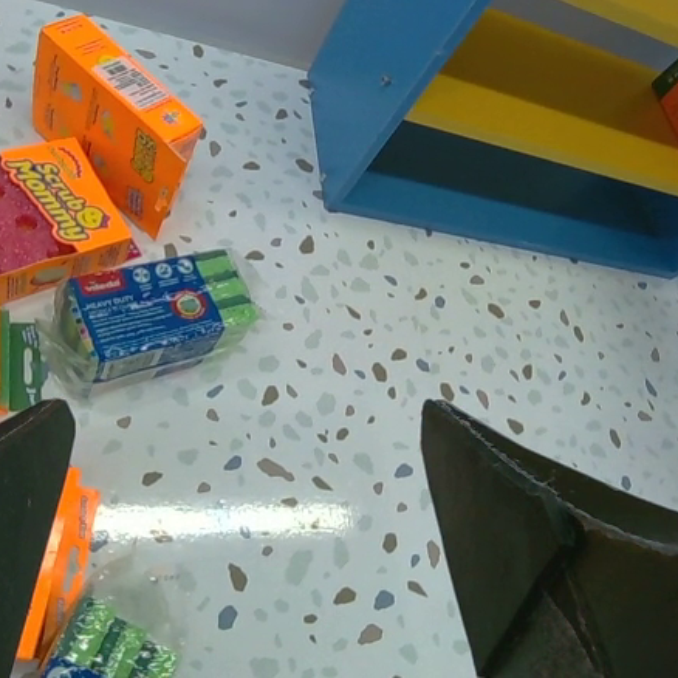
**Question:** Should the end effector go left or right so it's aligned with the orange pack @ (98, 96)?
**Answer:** left

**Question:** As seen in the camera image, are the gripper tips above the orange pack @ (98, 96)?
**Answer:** no

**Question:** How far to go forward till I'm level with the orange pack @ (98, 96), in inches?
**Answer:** 13.2 inches

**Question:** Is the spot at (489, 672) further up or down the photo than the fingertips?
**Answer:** down

